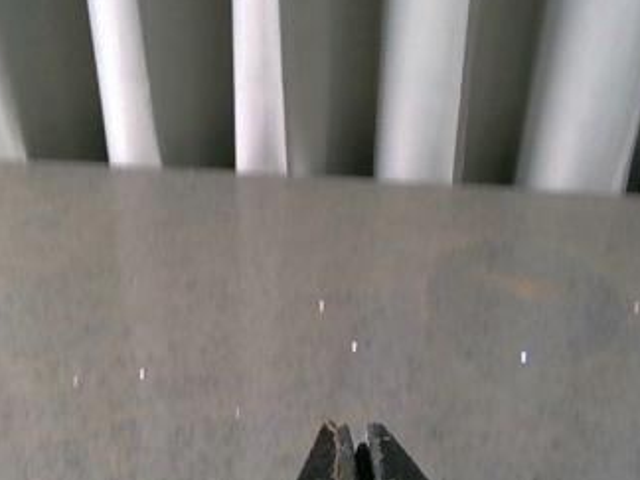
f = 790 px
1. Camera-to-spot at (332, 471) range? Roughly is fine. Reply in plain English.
It's roughly 9 cm from the lens.
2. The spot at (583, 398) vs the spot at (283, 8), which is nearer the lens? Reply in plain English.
the spot at (583, 398)
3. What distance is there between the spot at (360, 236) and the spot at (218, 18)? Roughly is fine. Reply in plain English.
They're about 23 cm apart.
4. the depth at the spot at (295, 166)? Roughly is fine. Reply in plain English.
Its depth is about 72 cm.
